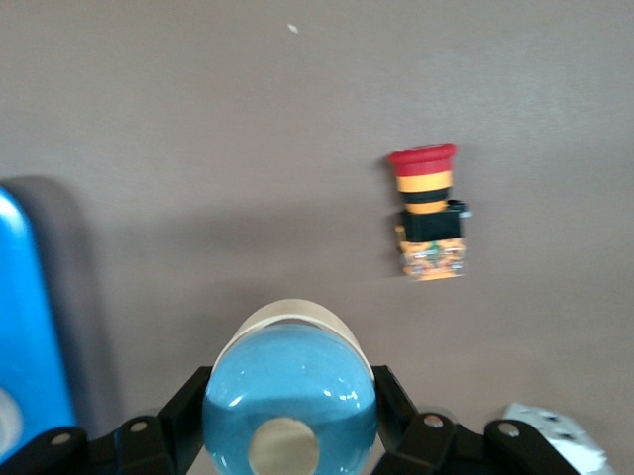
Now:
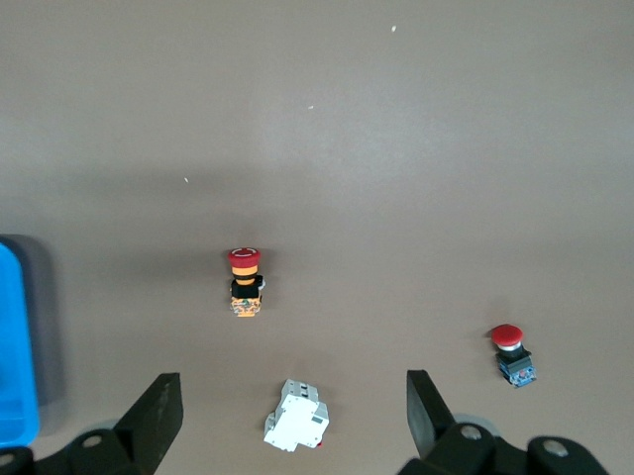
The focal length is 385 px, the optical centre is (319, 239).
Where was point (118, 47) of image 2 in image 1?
out of view
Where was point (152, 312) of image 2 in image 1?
[252, 293]
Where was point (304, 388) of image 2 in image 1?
[553, 418]
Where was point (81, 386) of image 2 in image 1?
hidden
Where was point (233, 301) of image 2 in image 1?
[408, 251]
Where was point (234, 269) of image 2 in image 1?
[405, 182]
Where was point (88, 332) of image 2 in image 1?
[152, 338]
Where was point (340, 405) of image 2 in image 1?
[623, 450]
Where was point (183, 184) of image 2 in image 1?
[287, 39]
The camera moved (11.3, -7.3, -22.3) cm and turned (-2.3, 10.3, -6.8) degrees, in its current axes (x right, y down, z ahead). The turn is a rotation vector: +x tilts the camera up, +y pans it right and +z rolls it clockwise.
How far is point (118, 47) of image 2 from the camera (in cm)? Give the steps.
Same point in image 1: out of view, so can't triangulate
Depth ≈ 41.1 cm
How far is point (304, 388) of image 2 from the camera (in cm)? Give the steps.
Same point in image 1: (553, 418)
Lens distortion: small
Corrected for the turn = (553, 418) rotated by (2.3, -10.3, 6.8) degrees = (445, 406)
Parallax in x = 445 − 304 = 141 px
Pixels from centre = 445 − 319 = 126 px
Depth = (focal length × move right − pixels from centre × move ahead) / parallax = (385 × 11.3 − 126 × (-22.3)) / 141 = (4350.5 − (-2809.8)) / 141 = 7160.3 / 141 = 50.8 cm
